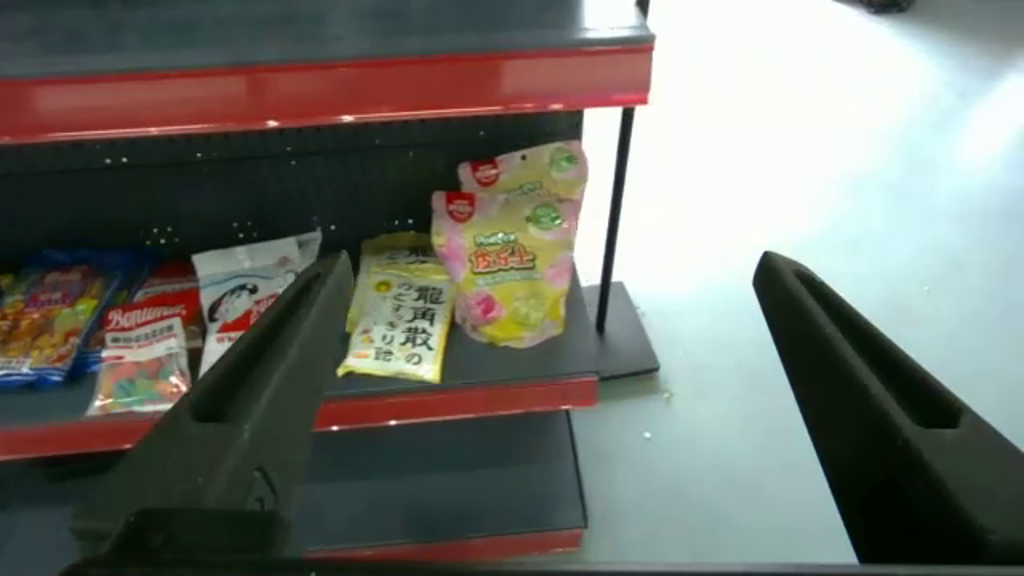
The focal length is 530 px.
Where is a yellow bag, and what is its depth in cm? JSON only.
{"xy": [397, 312], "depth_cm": 71.0}
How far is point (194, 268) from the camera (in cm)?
80.7
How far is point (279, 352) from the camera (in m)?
0.090
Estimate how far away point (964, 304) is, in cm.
134.1
